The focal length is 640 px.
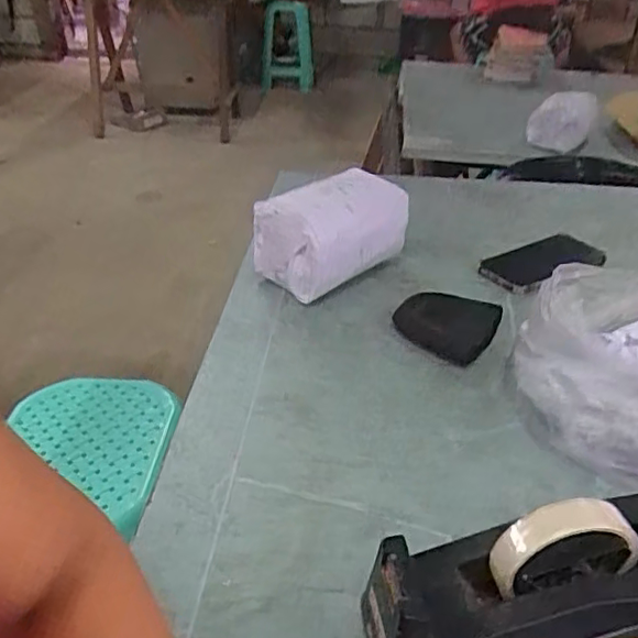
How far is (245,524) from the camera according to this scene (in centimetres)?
51.5

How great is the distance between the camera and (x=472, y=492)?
1.767 feet

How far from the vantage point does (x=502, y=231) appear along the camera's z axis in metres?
1.02

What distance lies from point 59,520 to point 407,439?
35.9 centimetres

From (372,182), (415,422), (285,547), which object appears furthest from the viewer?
(372,182)

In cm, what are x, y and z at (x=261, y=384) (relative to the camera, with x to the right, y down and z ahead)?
(-6.0, 6.8, 66.5)

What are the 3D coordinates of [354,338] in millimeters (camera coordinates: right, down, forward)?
(42, 23, 761)

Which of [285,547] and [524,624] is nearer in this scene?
[524,624]

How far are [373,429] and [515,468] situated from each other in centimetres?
13.2

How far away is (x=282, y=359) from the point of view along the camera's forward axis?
2.303 feet

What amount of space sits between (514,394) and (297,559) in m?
0.28

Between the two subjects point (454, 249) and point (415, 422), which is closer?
point (415, 422)

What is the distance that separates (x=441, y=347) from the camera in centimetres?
71.2

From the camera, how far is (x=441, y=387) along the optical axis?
0.67 meters

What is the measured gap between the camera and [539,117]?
176.7cm

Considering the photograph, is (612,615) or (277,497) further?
(277,497)

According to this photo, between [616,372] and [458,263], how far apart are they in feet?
1.25

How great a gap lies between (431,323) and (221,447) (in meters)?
0.28

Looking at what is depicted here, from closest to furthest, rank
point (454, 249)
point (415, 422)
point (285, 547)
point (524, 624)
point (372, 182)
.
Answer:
point (524, 624), point (285, 547), point (415, 422), point (372, 182), point (454, 249)

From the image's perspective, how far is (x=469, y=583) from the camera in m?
0.40

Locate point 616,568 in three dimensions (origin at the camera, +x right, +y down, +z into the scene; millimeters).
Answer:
(178, 149, 383)

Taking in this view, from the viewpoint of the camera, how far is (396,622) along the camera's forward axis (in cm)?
38.0

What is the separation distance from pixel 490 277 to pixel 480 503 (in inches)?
15.81
